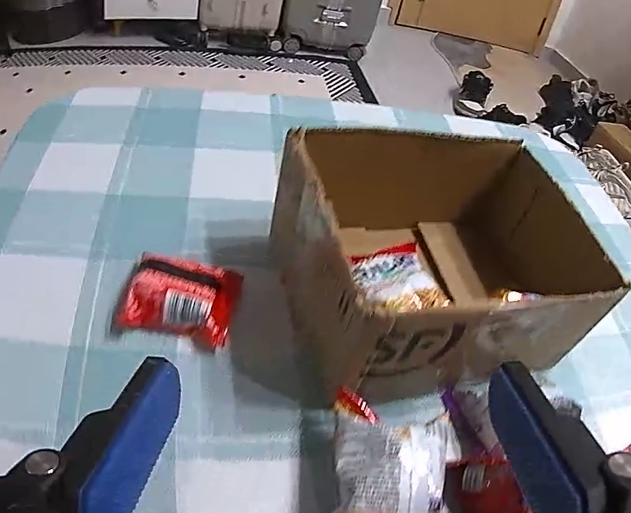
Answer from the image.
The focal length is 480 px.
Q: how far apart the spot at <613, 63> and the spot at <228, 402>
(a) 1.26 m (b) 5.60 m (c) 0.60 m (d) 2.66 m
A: (d) 2.66 m
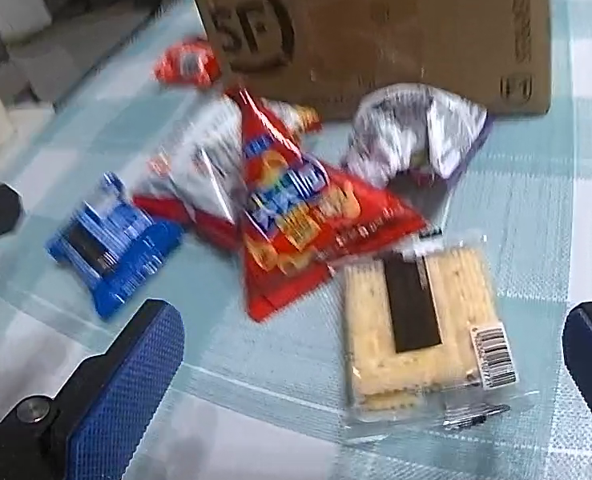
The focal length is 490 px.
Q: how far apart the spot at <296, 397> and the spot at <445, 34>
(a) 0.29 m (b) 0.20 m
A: (b) 0.20 m
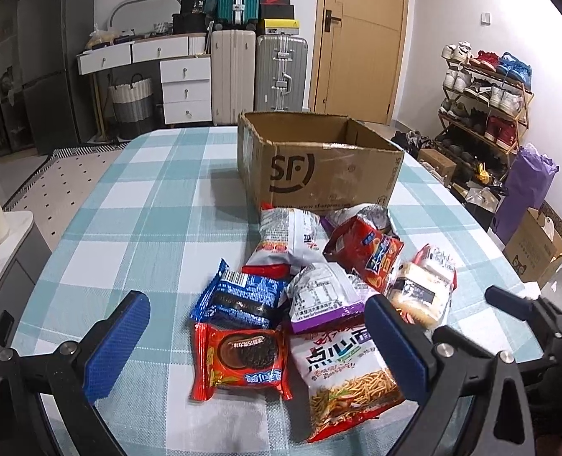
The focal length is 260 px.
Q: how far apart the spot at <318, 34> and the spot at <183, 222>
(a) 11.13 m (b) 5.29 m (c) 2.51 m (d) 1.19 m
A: (c) 2.51 m
